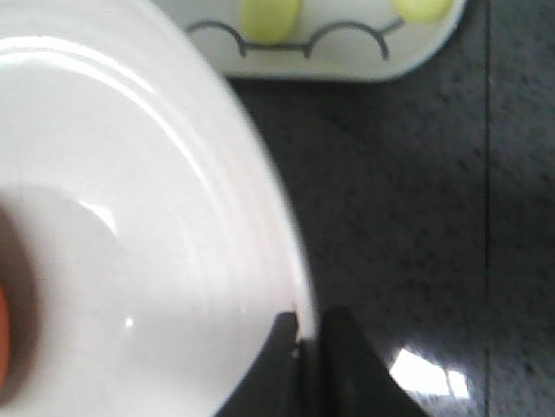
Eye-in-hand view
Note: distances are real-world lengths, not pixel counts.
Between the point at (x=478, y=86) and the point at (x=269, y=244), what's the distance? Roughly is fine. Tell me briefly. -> 11 cm
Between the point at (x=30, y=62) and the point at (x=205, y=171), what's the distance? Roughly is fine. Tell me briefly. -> 6 cm
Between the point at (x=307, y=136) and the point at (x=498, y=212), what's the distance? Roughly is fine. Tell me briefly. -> 8 cm
